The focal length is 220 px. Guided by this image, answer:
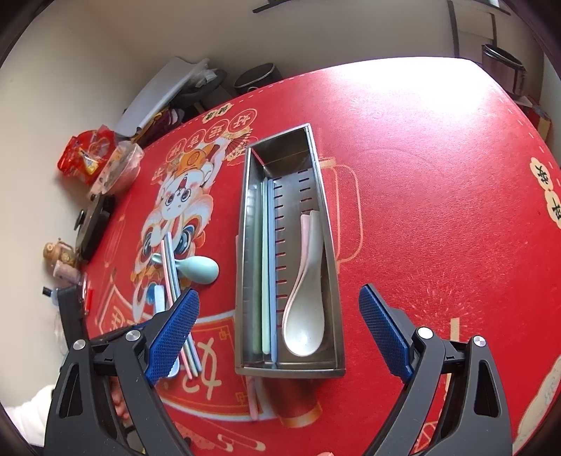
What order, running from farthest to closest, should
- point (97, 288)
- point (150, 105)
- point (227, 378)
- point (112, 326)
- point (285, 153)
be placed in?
point (150, 105)
point (97, 288)
point (112, 326)
point (285, 153)
point (227, 378)

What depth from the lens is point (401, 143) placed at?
0.761ft

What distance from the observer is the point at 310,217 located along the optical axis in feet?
0.740

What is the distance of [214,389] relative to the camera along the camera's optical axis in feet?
0.659

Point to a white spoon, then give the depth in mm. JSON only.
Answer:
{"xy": [303, 316], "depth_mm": 177}

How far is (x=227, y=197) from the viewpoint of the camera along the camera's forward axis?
0.325 meters

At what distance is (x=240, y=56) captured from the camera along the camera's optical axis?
884 mm

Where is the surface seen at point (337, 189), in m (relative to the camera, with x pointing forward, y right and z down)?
(0.246, 0.072, -0.051)

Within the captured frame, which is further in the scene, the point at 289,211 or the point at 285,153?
the point at 285,153

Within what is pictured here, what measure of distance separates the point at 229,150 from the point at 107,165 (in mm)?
692

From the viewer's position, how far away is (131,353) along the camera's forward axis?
0.057 m

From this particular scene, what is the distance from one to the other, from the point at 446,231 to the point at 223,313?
26.4cm

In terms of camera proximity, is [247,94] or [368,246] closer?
[368,246]

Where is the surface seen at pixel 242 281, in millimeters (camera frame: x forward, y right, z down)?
(203, -32, 46)

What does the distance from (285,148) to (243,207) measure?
115mm

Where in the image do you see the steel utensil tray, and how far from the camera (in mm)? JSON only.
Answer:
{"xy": [245, 246], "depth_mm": 222}

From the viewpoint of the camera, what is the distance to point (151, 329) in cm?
7.5

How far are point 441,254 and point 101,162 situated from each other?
1035 mm

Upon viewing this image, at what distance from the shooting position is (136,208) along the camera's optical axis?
1.576 feet
